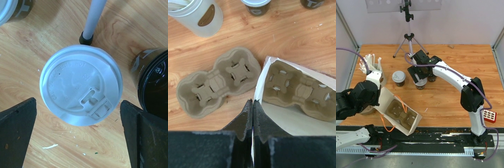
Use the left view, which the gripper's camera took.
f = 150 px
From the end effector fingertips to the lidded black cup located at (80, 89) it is 13 millimetres.
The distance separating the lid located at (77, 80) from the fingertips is 21 millimetres.
